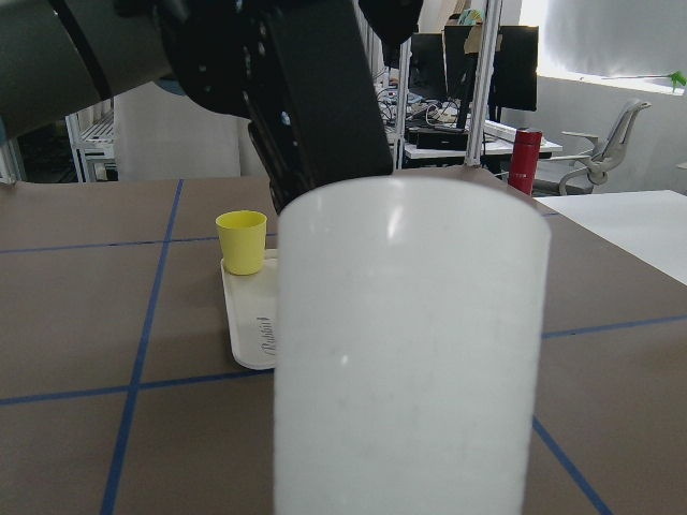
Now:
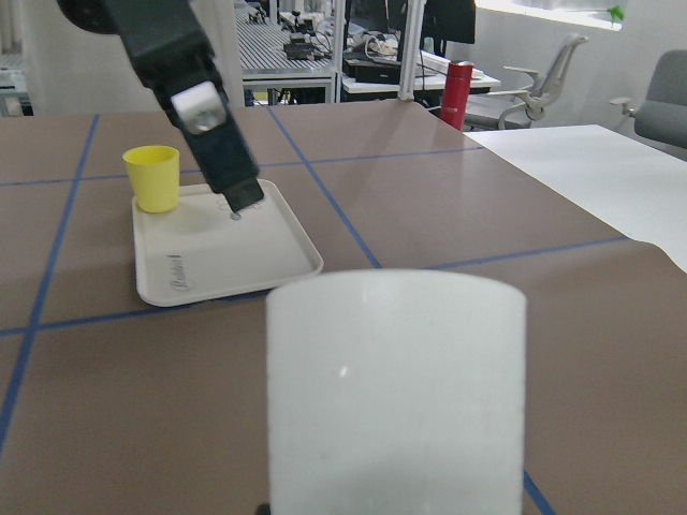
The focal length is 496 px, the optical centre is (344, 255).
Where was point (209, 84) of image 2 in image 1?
moved
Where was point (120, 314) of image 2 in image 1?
[216, 376]
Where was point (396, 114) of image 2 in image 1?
[465, 179]
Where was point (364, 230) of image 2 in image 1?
hidden
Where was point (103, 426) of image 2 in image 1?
[207, 492]
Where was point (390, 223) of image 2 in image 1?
hidden
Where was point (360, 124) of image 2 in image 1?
hidden
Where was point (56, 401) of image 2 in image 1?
[160, 463]
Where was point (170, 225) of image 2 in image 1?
[256, 288]
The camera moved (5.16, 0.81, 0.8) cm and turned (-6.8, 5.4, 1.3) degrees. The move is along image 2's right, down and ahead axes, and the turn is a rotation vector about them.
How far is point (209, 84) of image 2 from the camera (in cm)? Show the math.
Match in image 1: it moved, so can't triangulate
Depth ≈ 29.4 cm
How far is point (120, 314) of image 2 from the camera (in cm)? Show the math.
Match in image 1: (216, 376)
Lens distortion: small
With the camera's turn undone = (216, 376) rotated by (6.8, -5.4, -1.3) degrees = (170, 321)
Disparity in x = 170 - 120 = 50 px
Pixels from centre = 170 - 344 = -174 px
Depth = (focal length * move right - pixels from centre * move ahead) / disparity = (496 * 5.16 - (-174) * 0.8) / 50 = (2559.36 - (-139.2)) / 50 = 2698.56 / 50 = 54.0 cm
